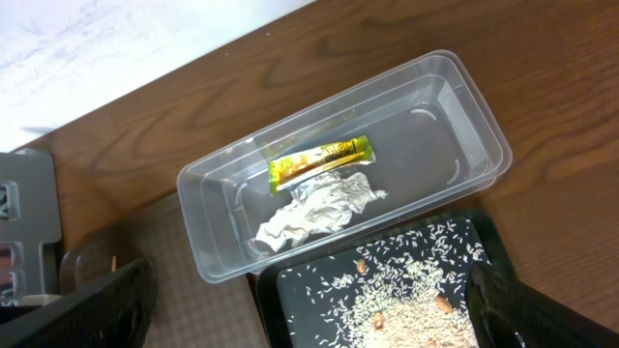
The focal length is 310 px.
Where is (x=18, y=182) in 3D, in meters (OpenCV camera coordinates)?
(-0.451, 0.015, 0.487)

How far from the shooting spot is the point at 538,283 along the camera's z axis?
32.9cm

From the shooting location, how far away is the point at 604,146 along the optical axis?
336mm

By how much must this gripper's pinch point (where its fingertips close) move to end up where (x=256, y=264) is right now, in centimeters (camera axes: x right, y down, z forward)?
(-5.6, 6.8, 25.7)

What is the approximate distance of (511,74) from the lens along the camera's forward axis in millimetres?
375

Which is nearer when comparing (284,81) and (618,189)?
(618,189)

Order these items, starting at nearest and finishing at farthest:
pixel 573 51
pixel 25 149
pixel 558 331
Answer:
pixel 558 331 → pixel 573 51 → pixel 25 149

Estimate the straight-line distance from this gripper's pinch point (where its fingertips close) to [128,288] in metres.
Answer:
0.05

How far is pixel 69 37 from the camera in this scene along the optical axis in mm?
400

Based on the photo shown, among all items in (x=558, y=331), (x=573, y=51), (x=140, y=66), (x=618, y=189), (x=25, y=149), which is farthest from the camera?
(x=25, y=149)

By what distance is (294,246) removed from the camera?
1.257 ft

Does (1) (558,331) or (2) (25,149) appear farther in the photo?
(2) (25,149)

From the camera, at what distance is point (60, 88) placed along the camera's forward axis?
0.48 m

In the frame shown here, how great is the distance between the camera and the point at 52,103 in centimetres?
50.4

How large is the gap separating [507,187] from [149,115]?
522 millimetres

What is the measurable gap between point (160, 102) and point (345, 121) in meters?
0.31

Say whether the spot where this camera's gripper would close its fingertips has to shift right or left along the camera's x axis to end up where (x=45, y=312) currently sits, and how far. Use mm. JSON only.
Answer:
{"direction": "left", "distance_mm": 51}

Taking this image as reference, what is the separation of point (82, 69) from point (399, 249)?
1.668ft

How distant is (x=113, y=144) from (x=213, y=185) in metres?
0.25

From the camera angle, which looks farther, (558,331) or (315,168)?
(315,168)

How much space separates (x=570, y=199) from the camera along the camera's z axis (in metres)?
0.34

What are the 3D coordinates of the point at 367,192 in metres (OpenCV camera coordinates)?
(0.072, 0.024, 0.375)

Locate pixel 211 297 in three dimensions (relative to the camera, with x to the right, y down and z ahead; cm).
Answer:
(-12.9, 16.9, 42.4)

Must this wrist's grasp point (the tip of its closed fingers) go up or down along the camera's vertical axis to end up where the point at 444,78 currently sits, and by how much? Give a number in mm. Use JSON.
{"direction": "up", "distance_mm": 131}

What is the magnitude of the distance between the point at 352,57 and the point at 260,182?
213 millimetres

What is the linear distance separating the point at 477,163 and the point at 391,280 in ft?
0.54

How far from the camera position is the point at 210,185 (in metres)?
0.39
